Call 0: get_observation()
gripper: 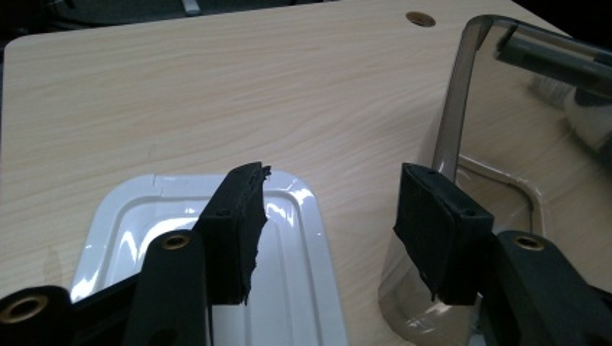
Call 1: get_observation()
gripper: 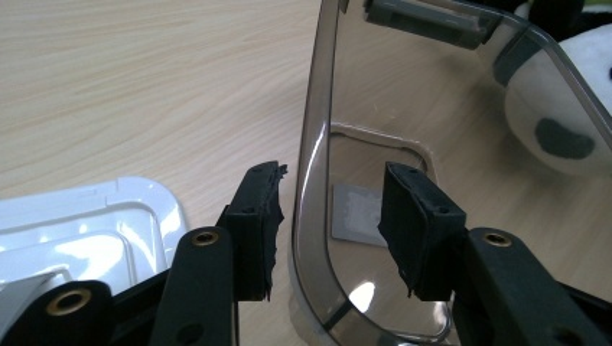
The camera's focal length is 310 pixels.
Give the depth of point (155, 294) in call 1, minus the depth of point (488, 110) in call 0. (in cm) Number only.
-22.3
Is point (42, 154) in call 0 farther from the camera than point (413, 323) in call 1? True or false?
True
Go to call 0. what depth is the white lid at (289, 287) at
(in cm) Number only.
22.1
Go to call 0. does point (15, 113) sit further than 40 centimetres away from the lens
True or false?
False
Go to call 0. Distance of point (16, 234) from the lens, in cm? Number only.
22.2
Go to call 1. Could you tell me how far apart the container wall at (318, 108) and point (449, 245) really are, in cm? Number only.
8.8
